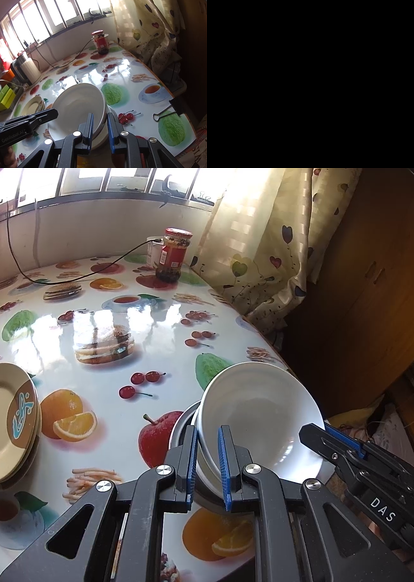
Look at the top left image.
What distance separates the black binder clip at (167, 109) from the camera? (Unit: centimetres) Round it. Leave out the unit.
19
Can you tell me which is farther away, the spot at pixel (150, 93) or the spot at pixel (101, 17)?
spot at pixel (101, 17)
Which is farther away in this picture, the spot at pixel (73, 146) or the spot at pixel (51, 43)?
spot at pixel (51, 43)
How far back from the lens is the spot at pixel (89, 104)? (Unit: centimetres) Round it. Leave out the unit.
15
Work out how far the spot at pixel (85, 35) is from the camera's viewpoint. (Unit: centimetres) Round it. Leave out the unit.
64
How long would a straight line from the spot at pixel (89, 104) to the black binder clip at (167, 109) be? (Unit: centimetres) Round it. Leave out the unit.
19
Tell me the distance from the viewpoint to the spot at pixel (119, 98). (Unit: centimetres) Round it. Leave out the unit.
26
